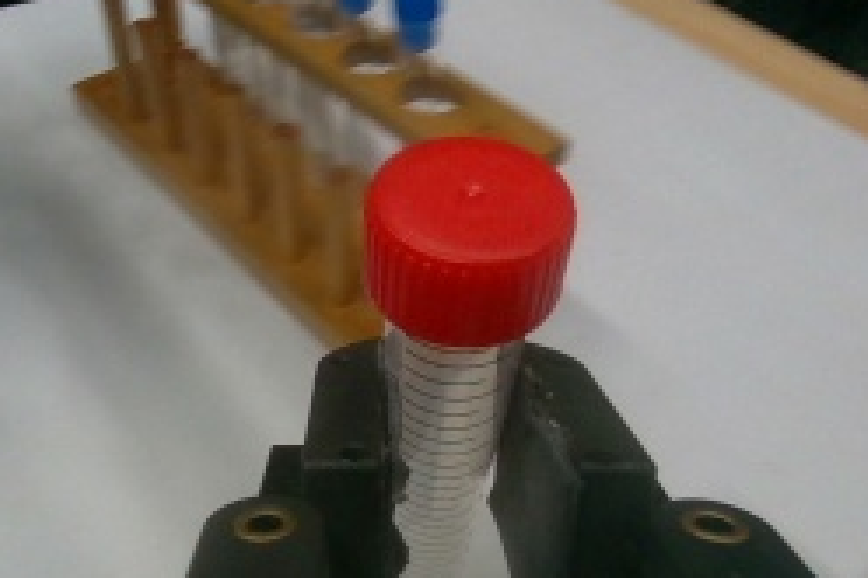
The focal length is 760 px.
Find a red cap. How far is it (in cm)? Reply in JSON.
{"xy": [470, 211], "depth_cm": 5.9}
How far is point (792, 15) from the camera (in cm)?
140.0
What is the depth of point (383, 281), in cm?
6.2
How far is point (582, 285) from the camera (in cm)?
31.8
